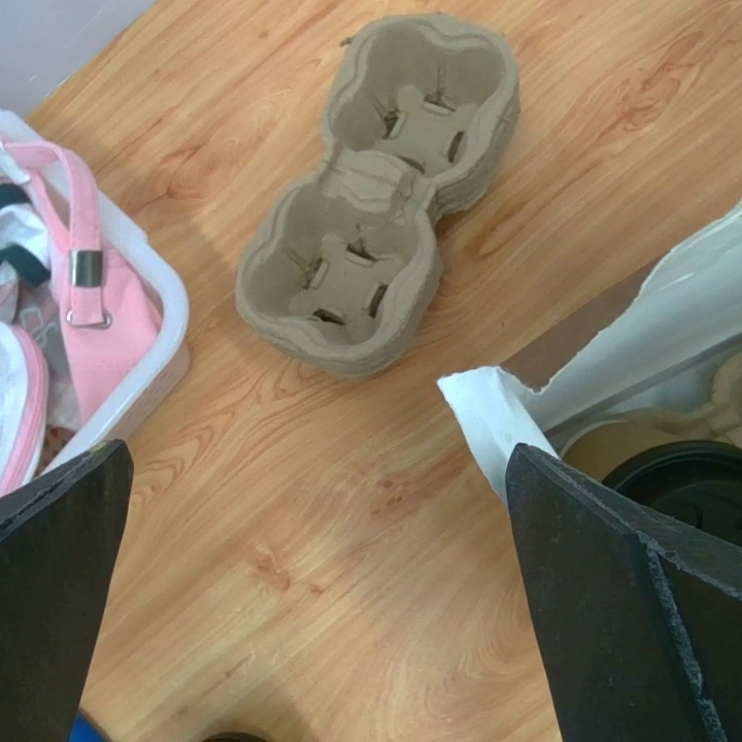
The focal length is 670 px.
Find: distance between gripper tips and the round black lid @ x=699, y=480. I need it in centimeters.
Looks like 17.3 centimeters.
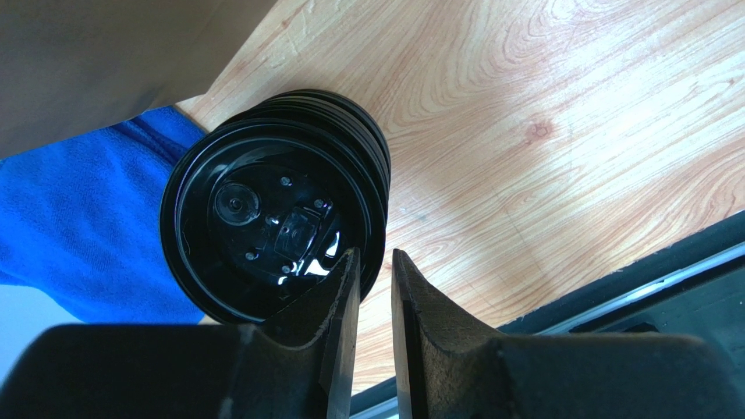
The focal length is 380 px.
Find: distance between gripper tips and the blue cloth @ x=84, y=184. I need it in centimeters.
Looks like 19.7 centimeters.
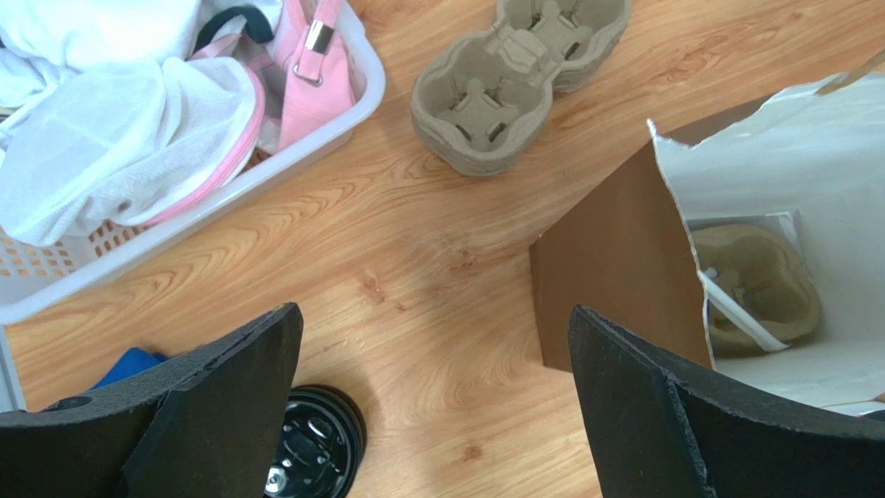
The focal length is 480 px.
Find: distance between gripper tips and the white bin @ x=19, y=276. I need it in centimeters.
Looks like 39.5 centimeters.
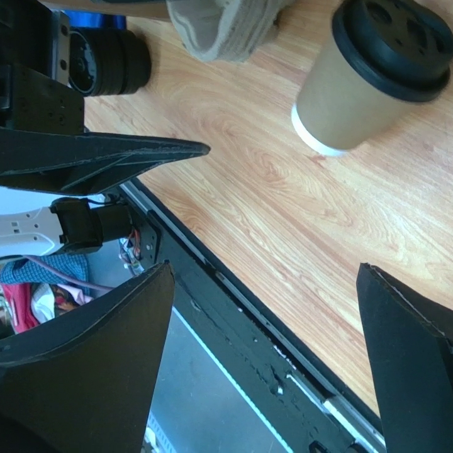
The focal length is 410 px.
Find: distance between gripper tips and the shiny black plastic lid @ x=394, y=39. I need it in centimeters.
Looks like 16.6 centimeters.
